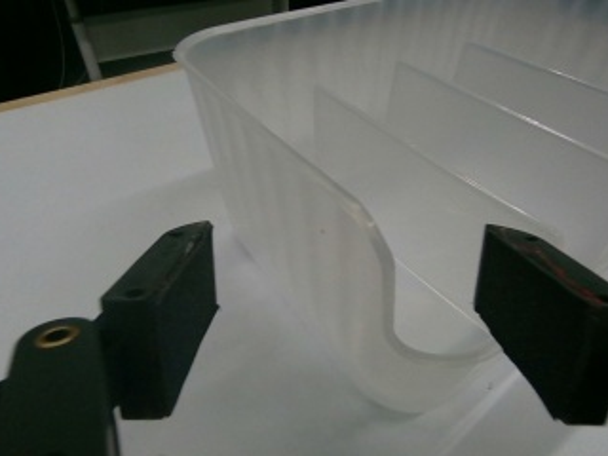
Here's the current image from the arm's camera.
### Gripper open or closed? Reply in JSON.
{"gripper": "open"}

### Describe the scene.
A translucent plastic container with inner dividers sits on a white surface. Two dark gripper fingers are visible at the left and right, with the container's near wall between them. The background beyond the table edge is mostly dark.

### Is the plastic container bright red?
No, it is a translucent whitish color.

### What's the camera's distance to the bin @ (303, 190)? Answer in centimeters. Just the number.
11.1

